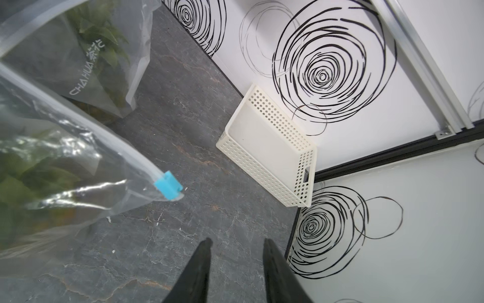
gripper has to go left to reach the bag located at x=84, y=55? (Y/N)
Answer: Y.
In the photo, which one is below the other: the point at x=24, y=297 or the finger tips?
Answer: The point at x=24, y=297.
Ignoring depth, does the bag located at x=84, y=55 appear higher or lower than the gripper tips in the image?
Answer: Higher.
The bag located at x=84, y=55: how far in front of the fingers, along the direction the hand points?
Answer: About 6.1 in.
